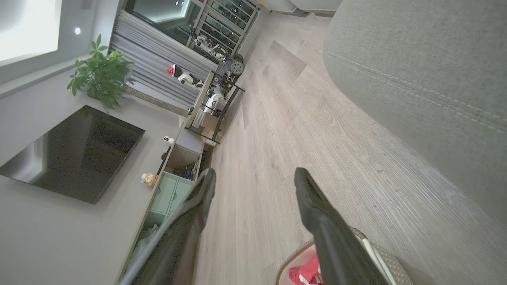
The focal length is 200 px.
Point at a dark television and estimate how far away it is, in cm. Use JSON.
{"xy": [75, 154], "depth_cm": 198.8}
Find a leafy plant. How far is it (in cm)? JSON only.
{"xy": [101, 75], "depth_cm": 312.7}
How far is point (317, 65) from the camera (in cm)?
112.5
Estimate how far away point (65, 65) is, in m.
2.943
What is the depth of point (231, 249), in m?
1.138
